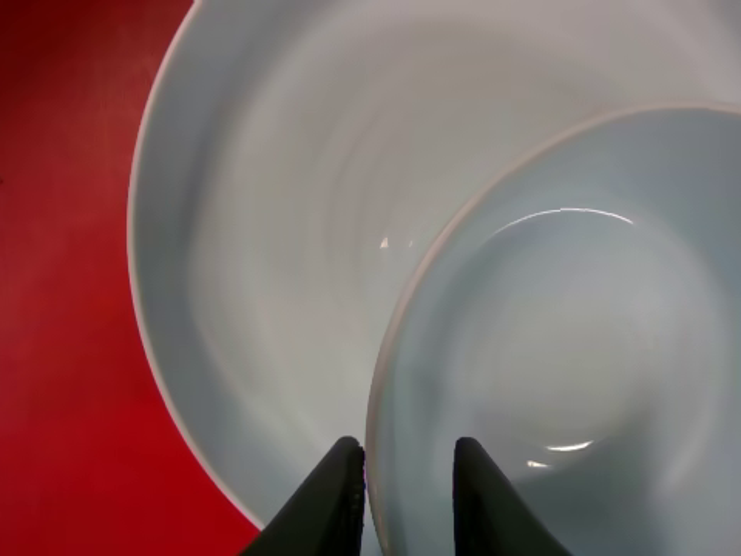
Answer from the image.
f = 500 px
left-right and up-down from the gripper's centerline to the bowl located at column 647, row 332: 6.3 cm to the right and 0.3 cm up
fingers to the bowl located at column 647, row 332 forward along the tool axis: 4.2 cm
